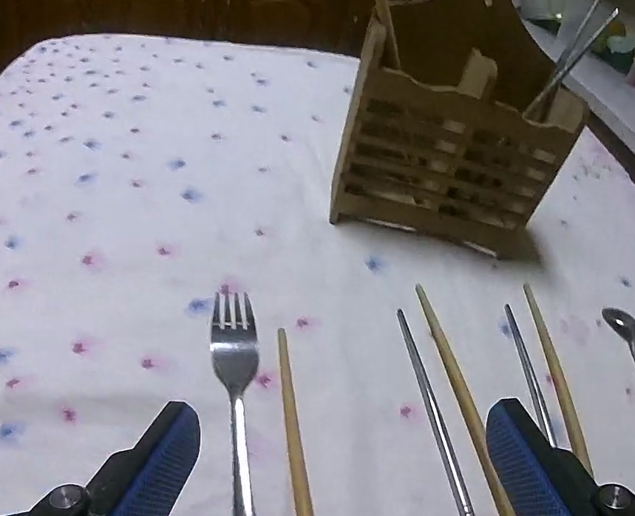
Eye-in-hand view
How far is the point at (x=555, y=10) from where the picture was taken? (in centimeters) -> 104.9 centimeters
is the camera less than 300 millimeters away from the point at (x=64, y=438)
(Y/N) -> Y
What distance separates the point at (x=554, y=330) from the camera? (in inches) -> 11.3 inches
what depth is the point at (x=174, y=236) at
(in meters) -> 0.277 meters
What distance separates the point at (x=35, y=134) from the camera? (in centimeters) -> 33.0 centimeters
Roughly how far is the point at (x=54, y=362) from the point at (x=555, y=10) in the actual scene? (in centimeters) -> 140.8 centimeters
